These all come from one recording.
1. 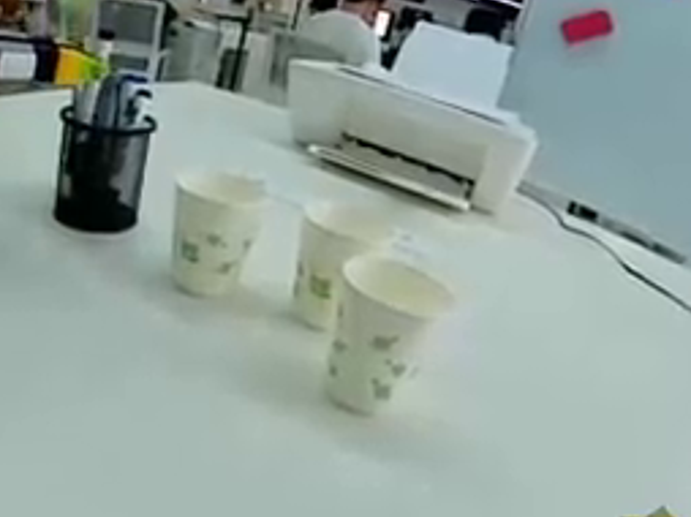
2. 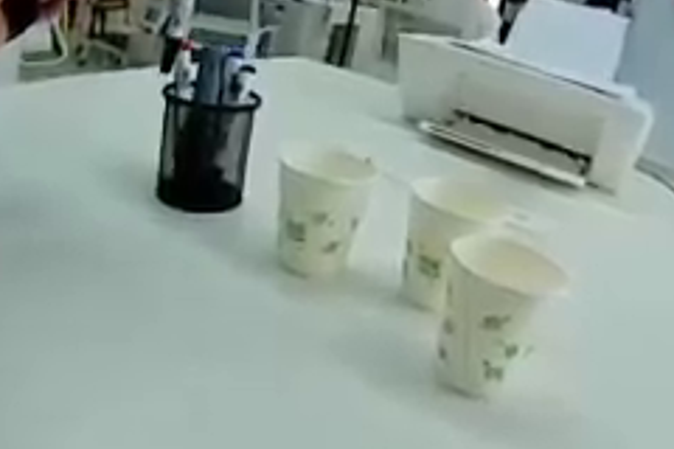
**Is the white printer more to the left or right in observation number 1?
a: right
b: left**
a

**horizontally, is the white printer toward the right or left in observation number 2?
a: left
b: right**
b

